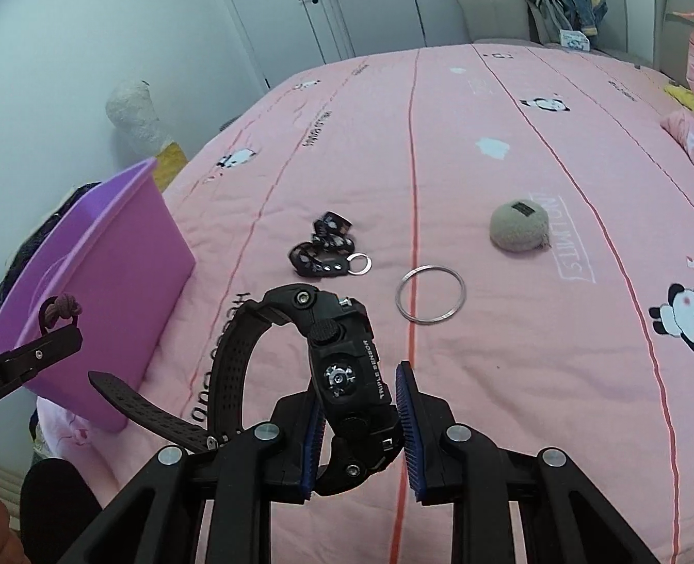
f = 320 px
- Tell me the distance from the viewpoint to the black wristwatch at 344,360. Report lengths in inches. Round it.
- 3 inches
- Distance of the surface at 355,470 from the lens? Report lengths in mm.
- 74 millimeters
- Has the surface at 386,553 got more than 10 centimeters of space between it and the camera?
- yes
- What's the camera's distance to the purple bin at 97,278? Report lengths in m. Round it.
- 0.28 meters
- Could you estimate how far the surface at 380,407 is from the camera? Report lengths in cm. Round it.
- 8 centimeters
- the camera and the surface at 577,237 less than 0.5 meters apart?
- yes
